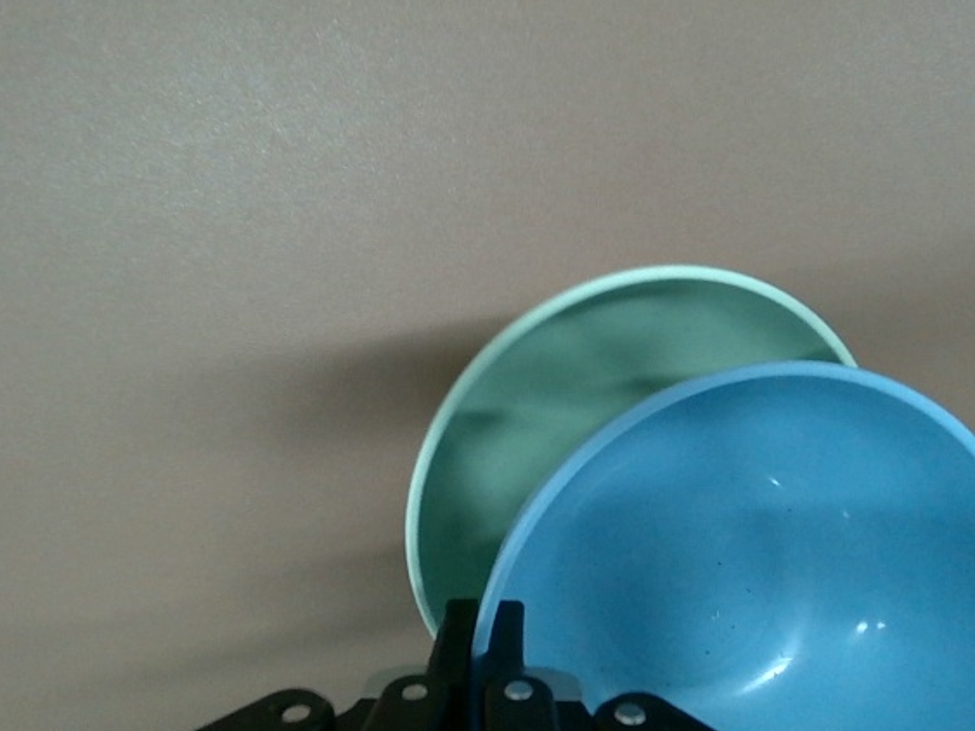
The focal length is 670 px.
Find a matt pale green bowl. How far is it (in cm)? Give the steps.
Pixel: (626, 336)
Endpoints: (407, 520), (771, 286)
Size in the image = √((771 − 407)² + (520 − 286)²) = 433 px
True size ≈ 13.1 cm
Distance from the camera = focal length × true size ÷ size in the image = 670 × 13.1 ÷ 433 = 20.3 cm
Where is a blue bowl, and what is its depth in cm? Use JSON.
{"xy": [787, 549], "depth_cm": 17.7}
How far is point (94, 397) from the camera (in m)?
0.201
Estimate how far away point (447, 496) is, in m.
0.204
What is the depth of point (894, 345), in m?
0.244
